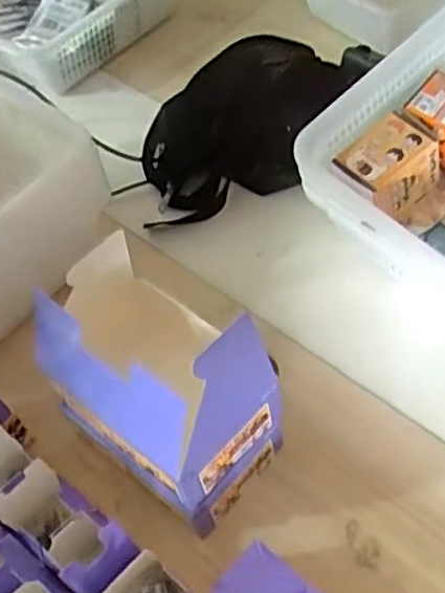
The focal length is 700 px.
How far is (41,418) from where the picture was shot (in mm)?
755

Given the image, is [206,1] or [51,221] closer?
[51,221]

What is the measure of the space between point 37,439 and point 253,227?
0.351 m

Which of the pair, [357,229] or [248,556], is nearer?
[248,556]

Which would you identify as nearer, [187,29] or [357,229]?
[357,229]

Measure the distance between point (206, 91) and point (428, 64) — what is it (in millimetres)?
302

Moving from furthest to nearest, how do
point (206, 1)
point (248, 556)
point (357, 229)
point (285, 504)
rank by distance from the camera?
point (206, 1) > point (357, 229) > point (285, 504) > point (248, 556)

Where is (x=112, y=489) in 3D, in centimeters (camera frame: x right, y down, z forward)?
(-10.9, 19.5, 71.8)

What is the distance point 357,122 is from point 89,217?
317 mm

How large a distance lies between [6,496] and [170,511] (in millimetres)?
144

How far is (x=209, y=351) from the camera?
1.751 feet

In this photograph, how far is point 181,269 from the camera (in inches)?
32.98

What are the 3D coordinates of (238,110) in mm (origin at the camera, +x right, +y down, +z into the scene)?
(23, -254, 973)

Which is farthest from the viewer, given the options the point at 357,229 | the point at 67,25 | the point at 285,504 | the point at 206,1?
the point at 206,1

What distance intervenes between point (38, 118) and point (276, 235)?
291mm

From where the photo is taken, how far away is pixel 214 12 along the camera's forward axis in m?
1.192

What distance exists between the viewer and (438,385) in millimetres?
718

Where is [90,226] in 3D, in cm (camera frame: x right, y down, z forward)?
(-14.8, -7.9, 82.7)

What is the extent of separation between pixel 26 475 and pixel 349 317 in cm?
36.0

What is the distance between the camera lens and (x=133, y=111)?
3.491 feet

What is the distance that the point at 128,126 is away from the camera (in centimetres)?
104.4

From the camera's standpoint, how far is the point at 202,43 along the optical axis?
1.209m

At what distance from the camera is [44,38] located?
1.040m
